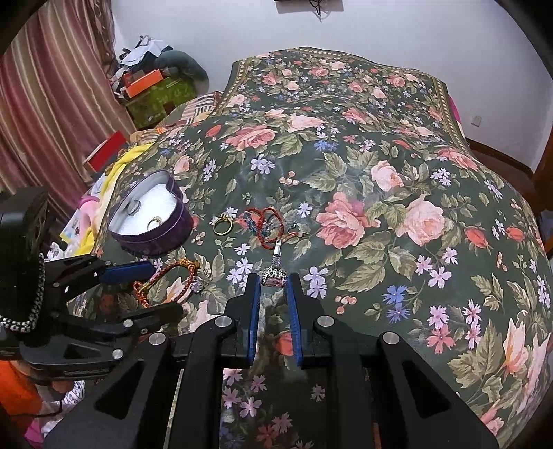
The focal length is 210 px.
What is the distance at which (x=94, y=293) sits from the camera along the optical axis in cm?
17.9

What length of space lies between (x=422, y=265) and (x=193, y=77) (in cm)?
190.1

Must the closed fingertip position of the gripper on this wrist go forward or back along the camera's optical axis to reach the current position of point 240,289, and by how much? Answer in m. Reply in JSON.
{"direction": "forward", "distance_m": 0.037}

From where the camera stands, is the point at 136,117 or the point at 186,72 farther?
the point at 136,117

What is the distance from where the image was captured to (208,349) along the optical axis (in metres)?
0.063

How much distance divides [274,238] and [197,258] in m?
0.074

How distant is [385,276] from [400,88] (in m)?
0.664

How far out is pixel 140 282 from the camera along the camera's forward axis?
0.184 metres

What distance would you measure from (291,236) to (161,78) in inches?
64.06

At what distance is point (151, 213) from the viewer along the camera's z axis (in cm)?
20.8

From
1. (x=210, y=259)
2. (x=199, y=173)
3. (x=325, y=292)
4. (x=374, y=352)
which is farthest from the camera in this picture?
(x=199, y=173)

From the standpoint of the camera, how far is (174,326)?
153 mm

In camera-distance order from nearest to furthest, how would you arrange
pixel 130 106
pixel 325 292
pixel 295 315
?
1. pixel 295 315
2. pixel 325 292
3. pixel 130 106

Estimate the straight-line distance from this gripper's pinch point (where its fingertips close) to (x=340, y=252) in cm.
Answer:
6.6

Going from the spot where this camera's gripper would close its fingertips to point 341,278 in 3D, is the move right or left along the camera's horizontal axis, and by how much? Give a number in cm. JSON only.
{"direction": "right", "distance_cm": 5.1}

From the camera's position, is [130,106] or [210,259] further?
[130,106]

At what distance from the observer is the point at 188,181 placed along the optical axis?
26.1 centimetres

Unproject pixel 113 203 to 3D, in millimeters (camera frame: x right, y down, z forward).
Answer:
(-254, -40, 280)

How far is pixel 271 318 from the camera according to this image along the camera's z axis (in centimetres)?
14.5

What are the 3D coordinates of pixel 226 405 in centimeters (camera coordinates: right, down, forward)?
(-2.8, 11.7, 10.3)

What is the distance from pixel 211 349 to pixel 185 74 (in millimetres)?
1879

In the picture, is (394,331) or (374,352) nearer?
(374,352)

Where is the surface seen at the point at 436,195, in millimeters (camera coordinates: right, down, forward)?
(138, -28, 136)

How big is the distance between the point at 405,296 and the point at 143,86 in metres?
1.737

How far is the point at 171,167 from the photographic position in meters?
0.290

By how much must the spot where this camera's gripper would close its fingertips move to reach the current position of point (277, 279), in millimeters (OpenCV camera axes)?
(3, -5, 1)

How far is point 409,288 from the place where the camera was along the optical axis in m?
0.104
